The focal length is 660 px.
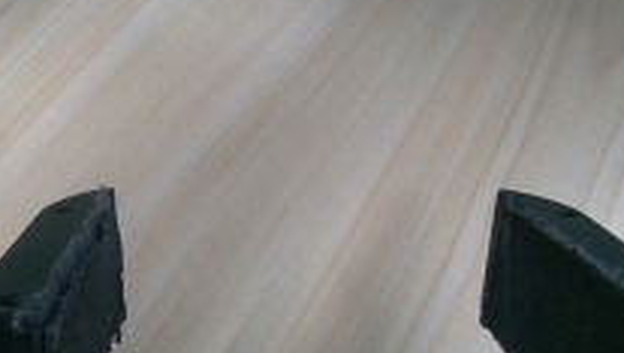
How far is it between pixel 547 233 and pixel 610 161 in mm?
97

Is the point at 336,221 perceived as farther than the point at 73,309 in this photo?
Yes

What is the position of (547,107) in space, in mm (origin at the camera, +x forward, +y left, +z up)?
(180, -61, 18)

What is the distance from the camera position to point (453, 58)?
18.6 cm

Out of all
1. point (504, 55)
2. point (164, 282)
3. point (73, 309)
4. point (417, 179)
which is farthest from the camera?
point (504, 55)

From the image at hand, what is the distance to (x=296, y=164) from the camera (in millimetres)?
163

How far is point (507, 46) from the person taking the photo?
190mm

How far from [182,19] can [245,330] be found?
9.2 centimetres

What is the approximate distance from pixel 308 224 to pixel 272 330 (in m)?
0.027

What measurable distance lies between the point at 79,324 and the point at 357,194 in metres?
0.094

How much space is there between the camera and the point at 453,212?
161 millimetres

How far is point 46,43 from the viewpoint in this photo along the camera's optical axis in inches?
6.88

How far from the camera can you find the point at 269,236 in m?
0.152

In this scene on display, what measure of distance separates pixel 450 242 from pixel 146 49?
3.73 inches

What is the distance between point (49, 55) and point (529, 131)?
12.9 centimetres

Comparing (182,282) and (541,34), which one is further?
(541,34)

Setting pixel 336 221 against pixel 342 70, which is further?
pixel 342 70

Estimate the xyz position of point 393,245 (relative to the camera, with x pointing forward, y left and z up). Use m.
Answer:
(0.155, -0.018, -0.016)

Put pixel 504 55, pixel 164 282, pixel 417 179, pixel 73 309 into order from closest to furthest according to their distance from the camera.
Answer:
pixel 73 309
pixel 164 282
pixel 417 179
pixel 504 55

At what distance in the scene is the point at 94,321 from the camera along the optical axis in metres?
0.083

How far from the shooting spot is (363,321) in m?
0.145

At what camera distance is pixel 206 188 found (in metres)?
0.157

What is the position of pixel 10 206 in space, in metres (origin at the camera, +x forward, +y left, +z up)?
(0.149, 0.072, -0.007)
